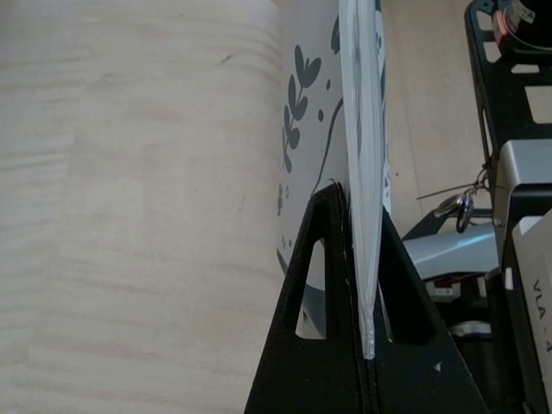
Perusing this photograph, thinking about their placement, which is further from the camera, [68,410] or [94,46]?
[94,46]

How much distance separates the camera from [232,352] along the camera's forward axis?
0.224m

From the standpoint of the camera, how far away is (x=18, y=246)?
0.251 m

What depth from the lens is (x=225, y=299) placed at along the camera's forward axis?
23.6 cm

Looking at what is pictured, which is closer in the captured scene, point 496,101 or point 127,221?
point 127,221

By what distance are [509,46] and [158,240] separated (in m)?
0.444

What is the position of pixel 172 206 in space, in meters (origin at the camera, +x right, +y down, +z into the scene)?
(-0.058, 0.000, 0.260)

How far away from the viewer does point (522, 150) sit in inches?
17.37

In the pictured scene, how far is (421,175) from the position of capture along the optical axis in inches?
43.49

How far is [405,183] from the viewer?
1.092m

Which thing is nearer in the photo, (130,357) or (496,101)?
(130,357)

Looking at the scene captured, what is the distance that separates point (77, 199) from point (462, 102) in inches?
45.60

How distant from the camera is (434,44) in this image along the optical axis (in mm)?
1295

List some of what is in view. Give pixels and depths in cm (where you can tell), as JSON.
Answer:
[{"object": "bag", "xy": [316, 97]}, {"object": "pale wooden table", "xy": [48, 188], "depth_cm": 26.7}]

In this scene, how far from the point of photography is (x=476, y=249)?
76.0cm

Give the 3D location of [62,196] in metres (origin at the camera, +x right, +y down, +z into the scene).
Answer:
(-0.120, -0.006, 0.265)

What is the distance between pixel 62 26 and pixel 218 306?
225 mm

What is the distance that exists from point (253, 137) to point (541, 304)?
0.285 meters
